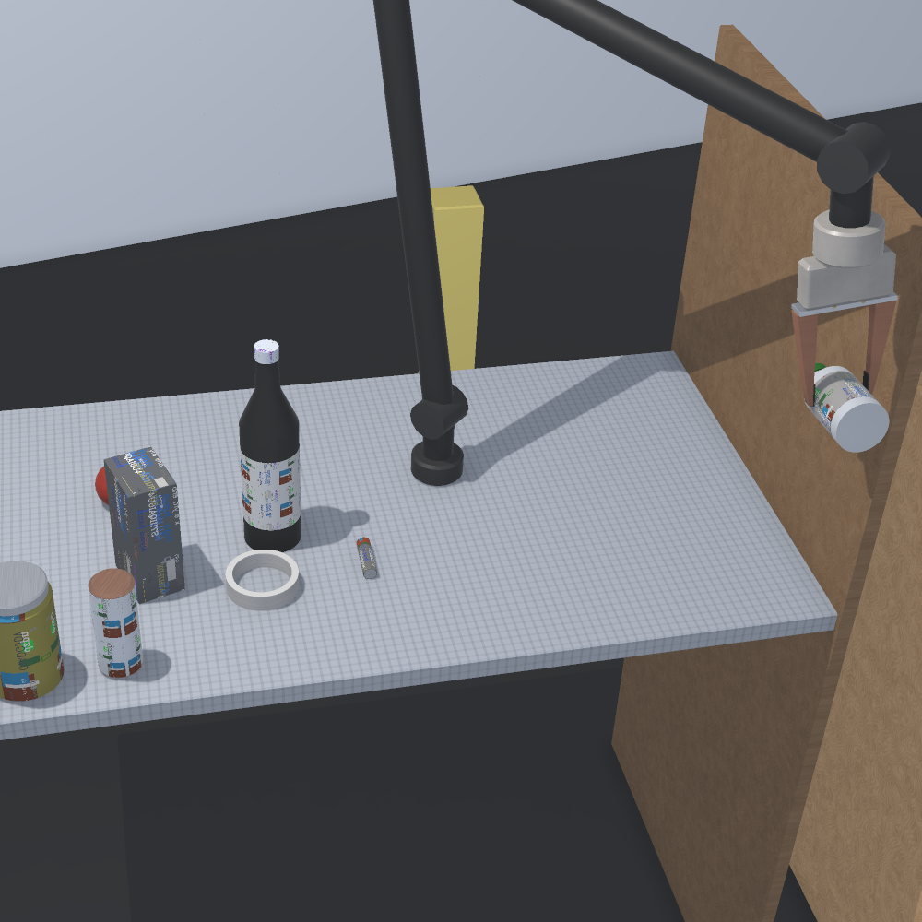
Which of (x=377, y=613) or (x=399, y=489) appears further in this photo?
(x=399, y=489)

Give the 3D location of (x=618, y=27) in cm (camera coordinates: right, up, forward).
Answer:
(17.1, 47.1, 167.7)

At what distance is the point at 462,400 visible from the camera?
214.0 centimetres

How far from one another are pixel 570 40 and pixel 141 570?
11.005 feet

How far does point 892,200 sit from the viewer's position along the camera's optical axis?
1766 millimetres

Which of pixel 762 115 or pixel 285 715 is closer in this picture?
pixel 762 115

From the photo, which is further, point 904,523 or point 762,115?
point 904,523

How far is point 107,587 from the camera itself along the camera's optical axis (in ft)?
5.831

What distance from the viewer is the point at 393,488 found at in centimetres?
217.1

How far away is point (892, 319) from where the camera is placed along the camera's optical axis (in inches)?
70.18

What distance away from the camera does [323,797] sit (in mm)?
2913

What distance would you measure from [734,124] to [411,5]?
8.457ft

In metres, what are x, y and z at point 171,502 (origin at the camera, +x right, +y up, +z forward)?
(-0.354, -0.050, 1.889)

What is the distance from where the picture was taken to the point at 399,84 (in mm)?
1881

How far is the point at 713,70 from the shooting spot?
164.4 cm

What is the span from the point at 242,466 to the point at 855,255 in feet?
2.659

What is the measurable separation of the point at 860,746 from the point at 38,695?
1.346 m
